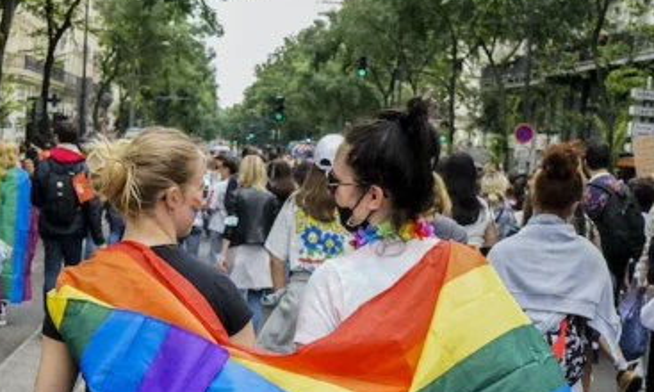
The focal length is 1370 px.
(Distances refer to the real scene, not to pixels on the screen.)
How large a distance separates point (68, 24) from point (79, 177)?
22.1 m

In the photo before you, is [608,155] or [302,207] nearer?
[302,207]

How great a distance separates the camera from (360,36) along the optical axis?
166ft

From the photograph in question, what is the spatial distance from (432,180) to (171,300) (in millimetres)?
697

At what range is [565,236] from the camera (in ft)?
19.8

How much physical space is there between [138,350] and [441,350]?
0.66 m

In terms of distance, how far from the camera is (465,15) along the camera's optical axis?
39.2 metres

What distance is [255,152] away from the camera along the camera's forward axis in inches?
475

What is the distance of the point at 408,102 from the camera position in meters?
3.25

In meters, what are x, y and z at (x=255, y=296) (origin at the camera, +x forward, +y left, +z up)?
(11.45, 0.60, -0.84)

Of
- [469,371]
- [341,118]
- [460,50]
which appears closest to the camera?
[469,371]

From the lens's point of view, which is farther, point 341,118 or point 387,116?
point 341,118

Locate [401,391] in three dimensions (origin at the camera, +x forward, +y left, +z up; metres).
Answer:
(2.91, -0.16, -0.41)

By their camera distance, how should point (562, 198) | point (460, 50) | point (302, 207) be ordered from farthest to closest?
point (460, 50)
point (302, 207)
point (562, 198)

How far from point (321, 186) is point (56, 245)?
4.77m

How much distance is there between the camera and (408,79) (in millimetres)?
52248

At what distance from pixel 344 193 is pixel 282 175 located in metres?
9.21

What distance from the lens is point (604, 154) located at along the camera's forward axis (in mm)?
10874

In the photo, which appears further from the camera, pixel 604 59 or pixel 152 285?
pixel 604 59

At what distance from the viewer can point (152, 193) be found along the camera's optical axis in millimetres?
3228

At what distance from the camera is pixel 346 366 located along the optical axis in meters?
2.95

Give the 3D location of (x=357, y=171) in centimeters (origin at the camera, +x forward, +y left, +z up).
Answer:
(325, -7, 6)

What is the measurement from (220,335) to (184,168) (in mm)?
441
